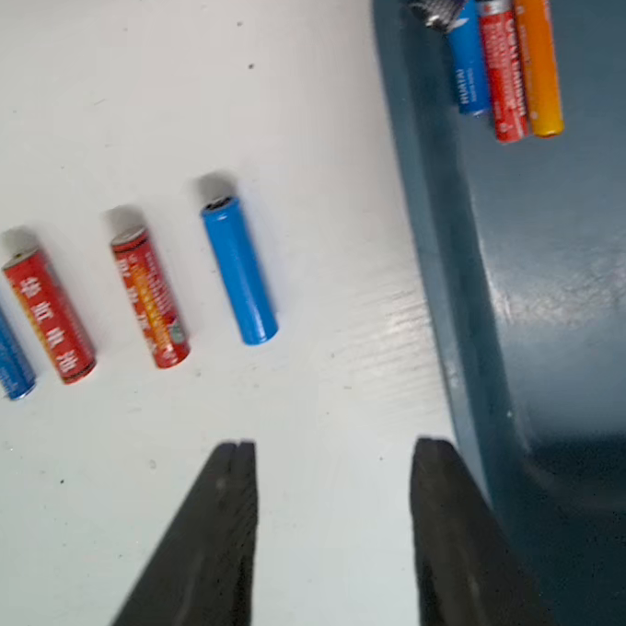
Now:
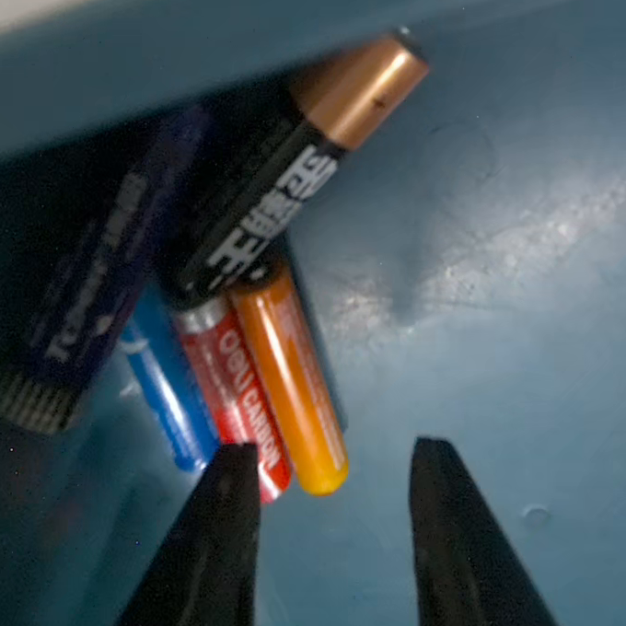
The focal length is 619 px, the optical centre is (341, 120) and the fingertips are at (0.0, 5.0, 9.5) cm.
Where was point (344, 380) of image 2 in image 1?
[566, 63]
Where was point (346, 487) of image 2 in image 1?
[561, 134]
